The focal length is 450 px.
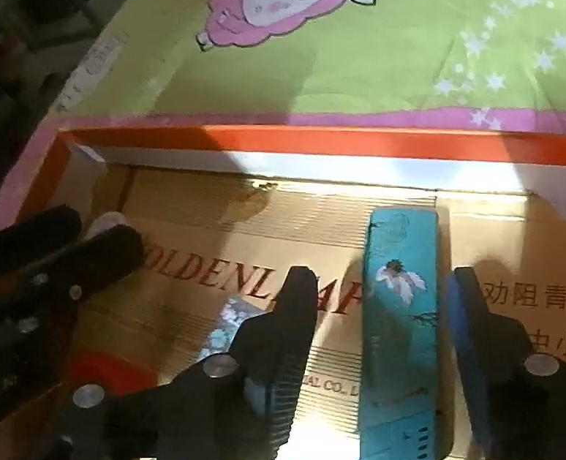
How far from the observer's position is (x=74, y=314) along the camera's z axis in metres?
0.145

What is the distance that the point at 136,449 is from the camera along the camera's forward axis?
0.251ft

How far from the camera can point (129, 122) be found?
0.802ft

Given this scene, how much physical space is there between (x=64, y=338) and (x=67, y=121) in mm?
198

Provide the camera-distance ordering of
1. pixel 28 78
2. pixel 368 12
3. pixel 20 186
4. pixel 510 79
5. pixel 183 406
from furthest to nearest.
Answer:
pixel 28 78 > pixel 20 186 > pixel 368 12 > pixel 510 79 > pixel 183 406

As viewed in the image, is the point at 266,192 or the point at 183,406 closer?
the point at 183,406

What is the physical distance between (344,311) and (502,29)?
13.5cm

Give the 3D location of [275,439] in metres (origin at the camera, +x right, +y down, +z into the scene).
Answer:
(-0.003, 0.041, 0.081)

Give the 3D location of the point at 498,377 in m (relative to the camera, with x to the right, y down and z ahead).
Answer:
(0.038, 0.029, 0.074)

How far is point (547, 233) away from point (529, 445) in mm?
80

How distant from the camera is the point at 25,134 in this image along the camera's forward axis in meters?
1.432

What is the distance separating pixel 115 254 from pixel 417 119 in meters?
0.127

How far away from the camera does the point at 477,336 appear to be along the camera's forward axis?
0.288 ft

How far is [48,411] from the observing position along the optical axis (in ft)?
0.575

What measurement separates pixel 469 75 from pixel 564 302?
0.325ft

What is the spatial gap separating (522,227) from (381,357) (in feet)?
0.196

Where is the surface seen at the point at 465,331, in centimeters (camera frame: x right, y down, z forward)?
(3.9, 2.4, 9.4)

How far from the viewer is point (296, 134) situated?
14.5 centimetres

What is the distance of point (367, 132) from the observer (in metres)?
0.131

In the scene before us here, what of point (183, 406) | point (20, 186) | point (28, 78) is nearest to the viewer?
point (183, 406)

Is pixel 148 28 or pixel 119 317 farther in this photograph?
pixel 148 28

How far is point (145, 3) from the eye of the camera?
12.54 inches

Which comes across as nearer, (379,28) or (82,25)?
(379,28)
